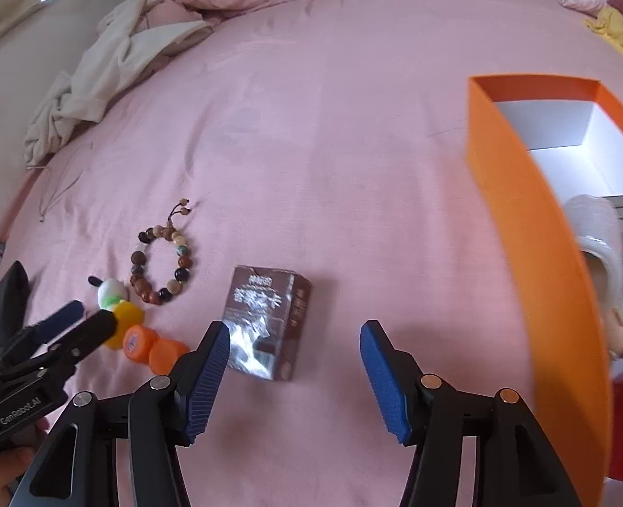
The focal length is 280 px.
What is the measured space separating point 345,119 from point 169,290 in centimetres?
19.1

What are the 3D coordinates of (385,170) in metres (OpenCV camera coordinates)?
(0.050, -0.055, 0.176)

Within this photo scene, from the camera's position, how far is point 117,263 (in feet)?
0.703

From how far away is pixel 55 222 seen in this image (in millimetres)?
335

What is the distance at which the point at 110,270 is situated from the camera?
21.3cm

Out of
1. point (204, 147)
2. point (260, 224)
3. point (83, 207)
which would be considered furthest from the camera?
point (83, 207)

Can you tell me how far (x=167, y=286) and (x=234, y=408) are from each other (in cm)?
9.7

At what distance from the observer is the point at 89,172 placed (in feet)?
1.215

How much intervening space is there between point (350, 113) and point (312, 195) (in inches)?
3.61

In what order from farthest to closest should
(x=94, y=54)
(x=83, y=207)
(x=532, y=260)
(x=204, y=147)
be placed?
(x=94, y=54) → (x=83, y=207) → (x=204, y=147) → (x=532, y=260)

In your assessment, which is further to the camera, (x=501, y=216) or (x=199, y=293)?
(x=199, y=293)

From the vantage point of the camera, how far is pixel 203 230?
0.652 feet

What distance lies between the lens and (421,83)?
21.2 cm

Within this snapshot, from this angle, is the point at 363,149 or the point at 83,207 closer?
the point at 363,149

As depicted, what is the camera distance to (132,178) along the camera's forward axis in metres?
0.283

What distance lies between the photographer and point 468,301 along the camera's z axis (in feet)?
0.407

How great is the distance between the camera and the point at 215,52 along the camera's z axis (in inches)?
17.84

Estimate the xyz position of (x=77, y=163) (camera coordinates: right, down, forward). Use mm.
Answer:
(-510, -201, 434)

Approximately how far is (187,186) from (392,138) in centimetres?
17.9

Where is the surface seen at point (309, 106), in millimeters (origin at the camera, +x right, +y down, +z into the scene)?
(0, -138, 238)

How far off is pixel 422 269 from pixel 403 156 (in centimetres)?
8.4

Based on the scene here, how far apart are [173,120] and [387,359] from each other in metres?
0.388

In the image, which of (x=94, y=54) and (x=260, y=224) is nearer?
(x=260, y=224)
